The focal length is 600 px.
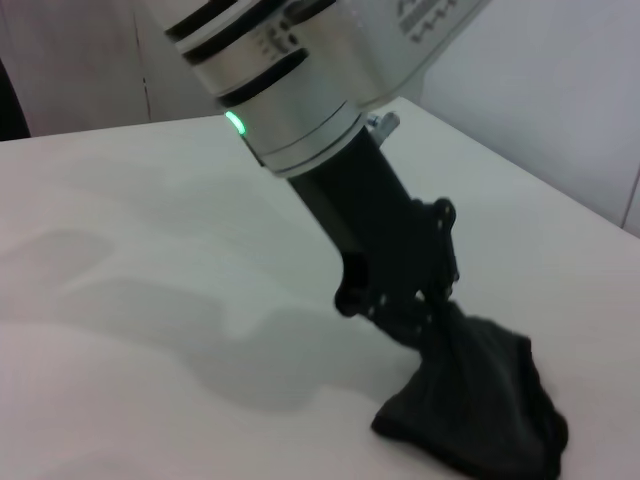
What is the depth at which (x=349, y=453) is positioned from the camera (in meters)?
0.340

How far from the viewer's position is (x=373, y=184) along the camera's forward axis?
296mm

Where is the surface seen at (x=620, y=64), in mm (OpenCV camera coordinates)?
(272, -165, 566)

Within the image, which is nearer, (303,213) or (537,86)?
(303,213)

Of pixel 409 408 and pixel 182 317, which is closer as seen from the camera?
pixel 409 408

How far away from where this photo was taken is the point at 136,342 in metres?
0.415

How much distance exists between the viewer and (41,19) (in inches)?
69.68

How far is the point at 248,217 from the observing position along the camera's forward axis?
1.860 feet

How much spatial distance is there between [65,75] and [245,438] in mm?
1811

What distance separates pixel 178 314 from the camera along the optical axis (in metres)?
0.442

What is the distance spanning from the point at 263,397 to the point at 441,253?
0.466 feet

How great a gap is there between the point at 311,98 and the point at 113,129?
1.776ft

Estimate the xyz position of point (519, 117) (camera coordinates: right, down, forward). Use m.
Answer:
(0.221, -0.143, 0.698)

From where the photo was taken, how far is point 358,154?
287mm

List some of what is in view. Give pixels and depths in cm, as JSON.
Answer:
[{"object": "rag", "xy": [480, 410], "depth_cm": 33.4}]

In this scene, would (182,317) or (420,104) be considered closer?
(182,317)

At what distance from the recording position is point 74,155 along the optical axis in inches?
26.37

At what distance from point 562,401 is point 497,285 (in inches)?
4.89
